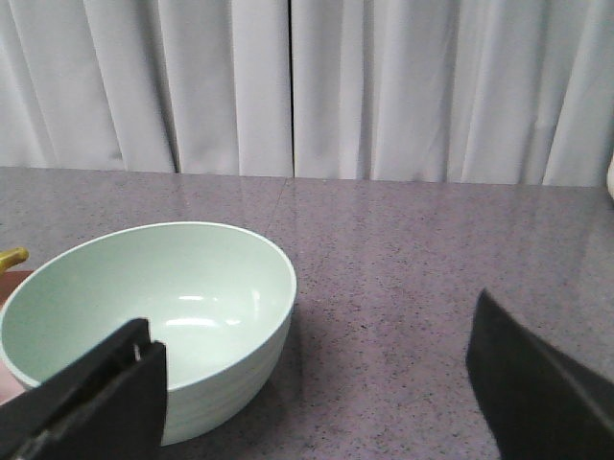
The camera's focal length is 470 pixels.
### How much further along its pointing direction must the tool tip go to reach the level of the bowl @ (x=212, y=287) (millimetres)? Leave out the unit.
279

### Do we move right or left to line up with the bowl?
left

